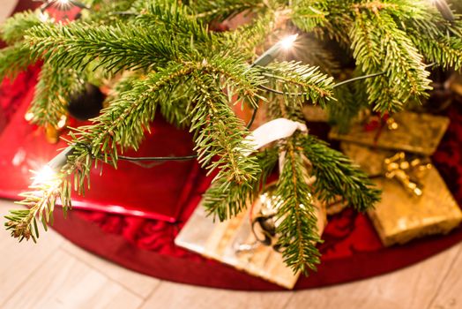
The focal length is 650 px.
The christmas ornament at column 86, row 102 vs the white ribbon, which is nearer the lens? -> The white ribbon is nearer.
Determine the physical width of the christmas ornament at column 86, row 102. Report lengths in cm. A rough figure will do. -> 6 centimetres
The gold wrapped present at column 242, row 241 to the fir branch at column 103, row 46, how far (cm)? A rough figure will do. -> roughly 46 centimetres
In this picture, how far from the camera is the gold ribbon bow at column 407, row 171 (cm)? A rough figure will do. -> Somewhere near 108 centimetres.
